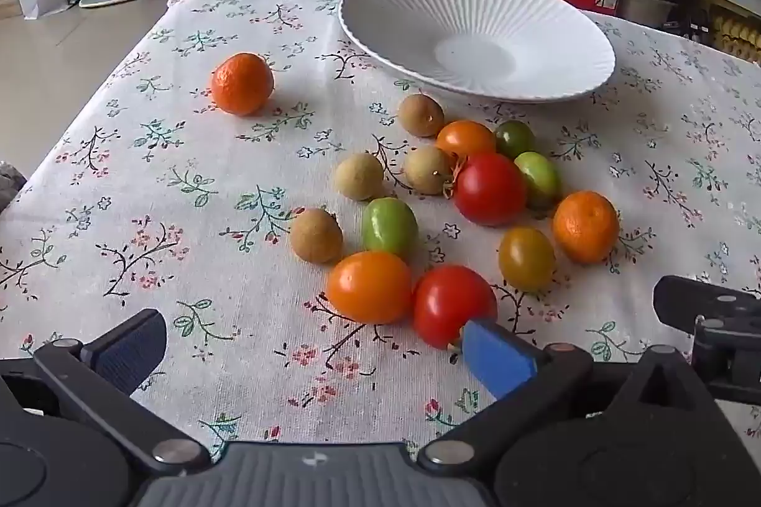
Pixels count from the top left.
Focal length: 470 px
(1) Which of the orange tomato @ [464, 137] and the white ribbed plate @ [475, 33] is at the front, depth-wise?
Solution: Of the orange tomato @ [464, 137] and the white ribbed plate @ [475, 33], the camera is closer to the orange tomato.
(2) Along the viewing direction, how far away is the red tomato @ [451, 294] (inches)?
Solution: Judging by eye, the red tomato @ [451, 294] is 7.1 inches from the camera.
(3) Could you tell me whether the yellow-orange tomato @ [371, 285] would fit into a gap 3 inches wide? True or false?
Solution: True.
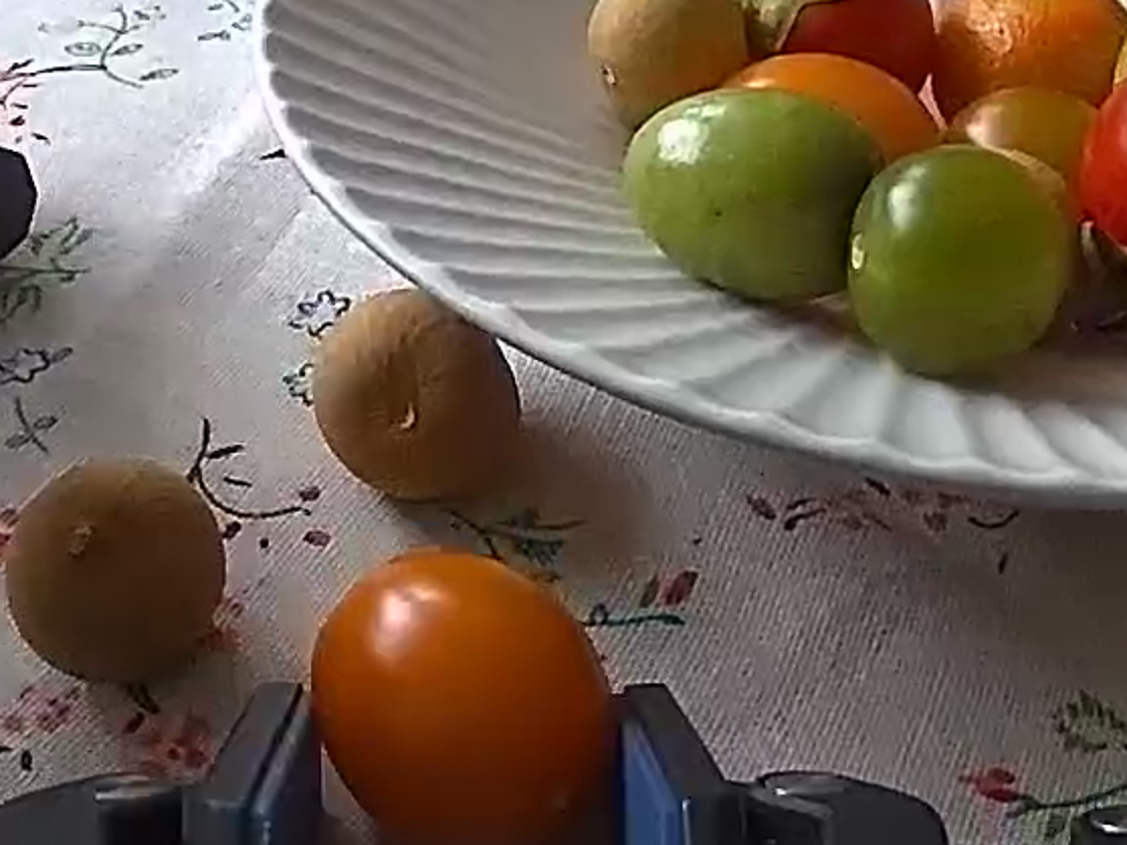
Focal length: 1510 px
(4) Which of the light green fruit @ [748, 182] and the orange tomato @ [467, 712] is at the front, depth-wise?
Solution: Of the light green fruit @ [748, 182] and the orange tomato @ [467, 712], the camera is closer to the orange tomato.
(5) Along the viewing direction, how far away is the white ribbed plate @ [423, 19] (inches)?
Solution: Judging by eye, the white ribbed plate @ [423, 19] is 9.1 inches from the camera.
(6) Could you tell me whether the light green fruit @ [748, 182] would fit into a gap 0.67 inches wide? True or false?
Solution: False.
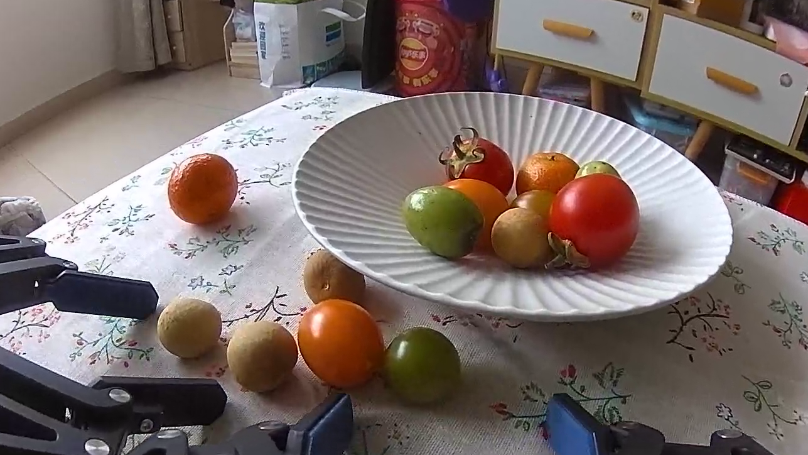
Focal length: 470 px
(7) Which of the white plate @ [353, 180] and the light green fruit @ [444, 220] is at the front, depth-wise?
Solution: Of the white plate @ [353, 180] and the light green fruit @ [444, 220], the camera is closer to the light green fruit.
(8) Along the viewing direction, how far away is the orange tomato @ [343, 350] (inches)?
Solution: Judging by eye, the orange tomato @ [343, 350] is 6.1 inches from the camera.
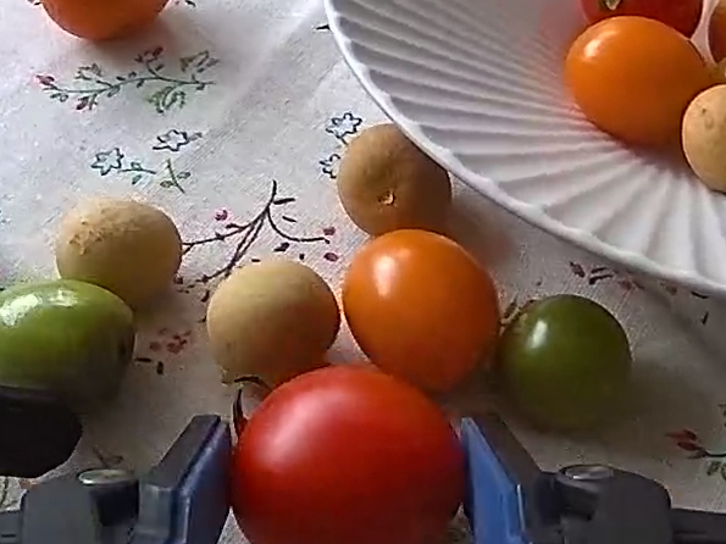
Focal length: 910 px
(9) Which of the orange tomato @ [632, 76] and the dark green tomato @ [565, 351] is at the front, depth-wise?
Solution: Of the orange tomato @ [632, 76] and the dark green tomato @ [565, 351], the camera is closer to the dark green tomato.
(10) Along the viewing direction, how far away is the red tomato @ [348, 477] (inches)?
Solution: Judging by eye, the red tomato @ [348, 477] is 4.9 inches from the camera.
